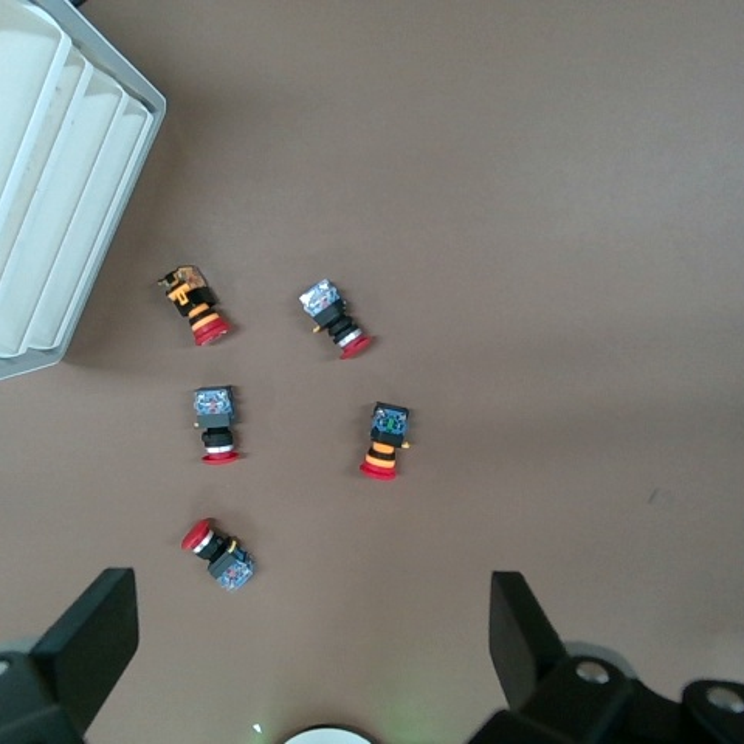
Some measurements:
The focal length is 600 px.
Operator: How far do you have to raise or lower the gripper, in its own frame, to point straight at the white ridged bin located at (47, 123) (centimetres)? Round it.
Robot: The up/down move of the end effector in its own frame that lines it up with the white ridged bin located at (47, 123) is 22 cm up.
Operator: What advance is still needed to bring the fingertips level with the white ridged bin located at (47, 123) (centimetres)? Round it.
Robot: About 28 cm, forward only.
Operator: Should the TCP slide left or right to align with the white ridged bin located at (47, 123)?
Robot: For the white ridged bin located at (47, 123), it's left.
